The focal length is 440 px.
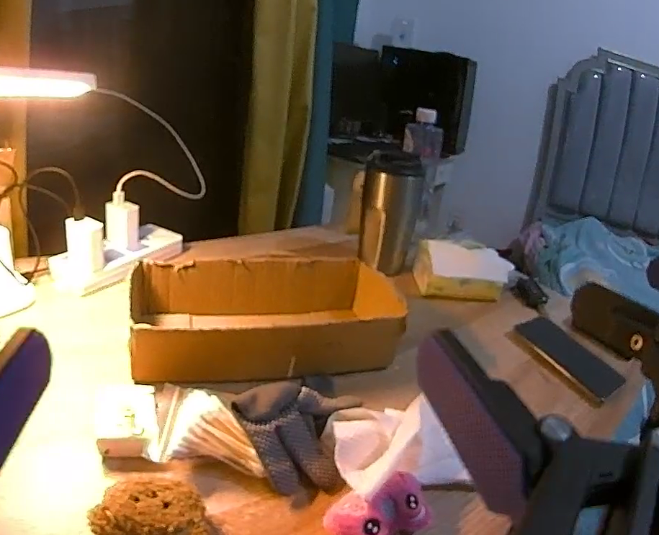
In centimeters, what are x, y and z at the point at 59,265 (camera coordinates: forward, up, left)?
(46.5, -0.5, 32.5)

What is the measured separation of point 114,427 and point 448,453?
10.21 inches

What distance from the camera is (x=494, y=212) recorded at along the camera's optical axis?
223.1 cm

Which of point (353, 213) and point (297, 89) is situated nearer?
point (353, 213)

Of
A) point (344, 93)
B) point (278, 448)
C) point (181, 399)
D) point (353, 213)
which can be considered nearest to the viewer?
point (278, 448)

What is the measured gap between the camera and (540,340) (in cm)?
50.6

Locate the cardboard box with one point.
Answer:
(266, 321)

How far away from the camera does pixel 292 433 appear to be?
311 mm

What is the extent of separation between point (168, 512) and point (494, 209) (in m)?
2.264

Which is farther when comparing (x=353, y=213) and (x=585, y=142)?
(x=585, y=142)

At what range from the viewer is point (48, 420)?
29.0 centimetres

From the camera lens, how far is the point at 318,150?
4.181 ft

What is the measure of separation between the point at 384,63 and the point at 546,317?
169.2cm

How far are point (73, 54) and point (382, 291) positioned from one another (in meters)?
0.888

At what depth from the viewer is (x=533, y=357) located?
0.495m

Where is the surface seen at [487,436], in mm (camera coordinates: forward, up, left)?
(83, -35, -34)

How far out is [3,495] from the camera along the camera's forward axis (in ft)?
0.701

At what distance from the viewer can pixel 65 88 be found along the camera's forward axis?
12.74 inches
